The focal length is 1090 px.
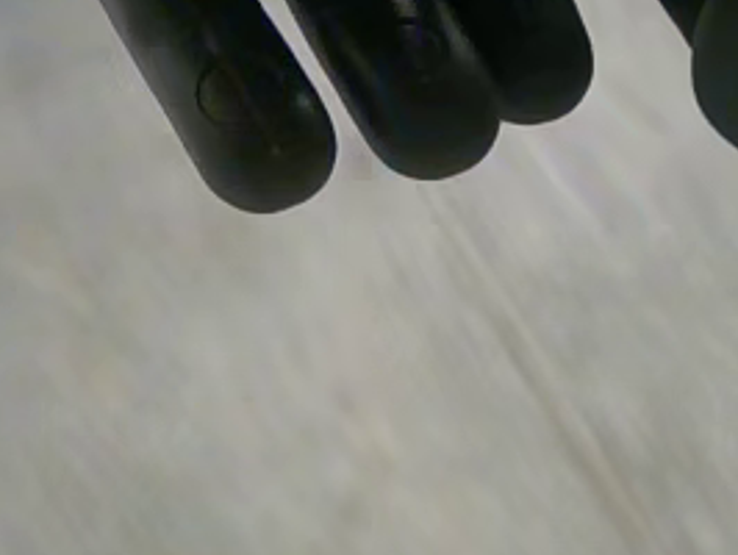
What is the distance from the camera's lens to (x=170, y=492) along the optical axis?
856 millimetres

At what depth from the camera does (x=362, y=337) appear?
0.89 m

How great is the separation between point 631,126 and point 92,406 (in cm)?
49.9

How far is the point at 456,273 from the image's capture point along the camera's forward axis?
0.90m

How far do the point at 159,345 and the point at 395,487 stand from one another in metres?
0.23

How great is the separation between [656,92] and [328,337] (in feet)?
1.19

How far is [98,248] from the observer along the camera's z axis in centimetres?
96.7

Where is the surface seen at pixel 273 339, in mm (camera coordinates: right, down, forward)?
(-73, 48, 899)

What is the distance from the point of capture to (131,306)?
0.94 m

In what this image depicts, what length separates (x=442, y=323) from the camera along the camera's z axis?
34.66 inches

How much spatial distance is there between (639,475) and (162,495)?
1.160 feet

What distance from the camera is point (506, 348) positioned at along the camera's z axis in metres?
0.86

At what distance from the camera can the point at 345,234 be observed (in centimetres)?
93.3

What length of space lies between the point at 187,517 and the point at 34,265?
0.27 metres

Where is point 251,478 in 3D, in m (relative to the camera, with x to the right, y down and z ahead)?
(-0.084, 0.148, 0.849)

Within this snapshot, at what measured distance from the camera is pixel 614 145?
0.93 metres

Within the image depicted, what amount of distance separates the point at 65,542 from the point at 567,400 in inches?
15.00

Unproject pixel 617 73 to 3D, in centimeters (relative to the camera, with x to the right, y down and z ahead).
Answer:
(22.6, -18.6, 96.7)
